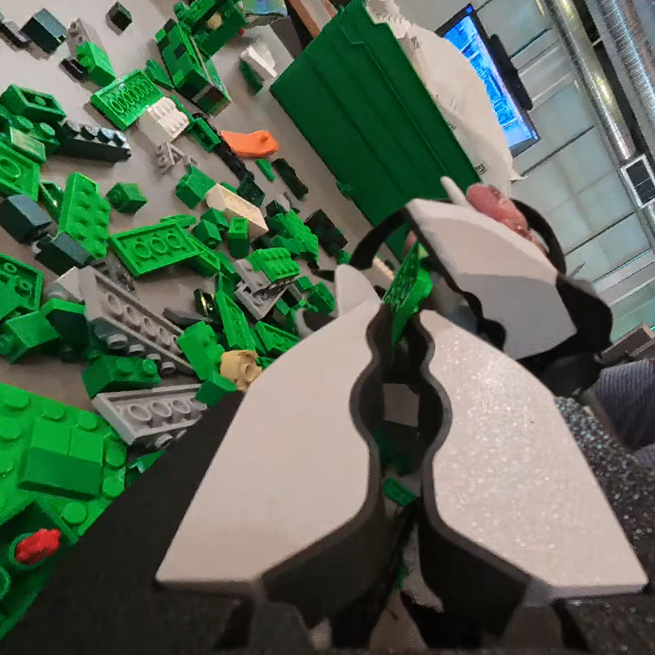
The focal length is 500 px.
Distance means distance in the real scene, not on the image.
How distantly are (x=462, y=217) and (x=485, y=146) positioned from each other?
17.42 inches

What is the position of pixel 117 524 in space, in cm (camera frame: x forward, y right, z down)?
(7.5, -2.9, 2.8)

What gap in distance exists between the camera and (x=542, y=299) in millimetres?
148

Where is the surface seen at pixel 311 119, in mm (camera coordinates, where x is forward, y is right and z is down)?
(528, -11, -213)

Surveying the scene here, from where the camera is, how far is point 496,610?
6.5cm

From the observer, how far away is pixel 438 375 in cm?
9.8

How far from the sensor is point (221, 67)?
1.408ft

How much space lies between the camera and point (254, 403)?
0.095 meters

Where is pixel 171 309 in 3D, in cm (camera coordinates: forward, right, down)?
(18.6, -5.3, -0.6)

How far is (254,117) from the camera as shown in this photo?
42.6 cm

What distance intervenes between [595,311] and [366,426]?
4.39 inches

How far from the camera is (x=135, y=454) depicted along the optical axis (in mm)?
142

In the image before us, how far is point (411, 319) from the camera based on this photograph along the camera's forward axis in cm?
12.3

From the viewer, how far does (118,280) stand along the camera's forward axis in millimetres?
166
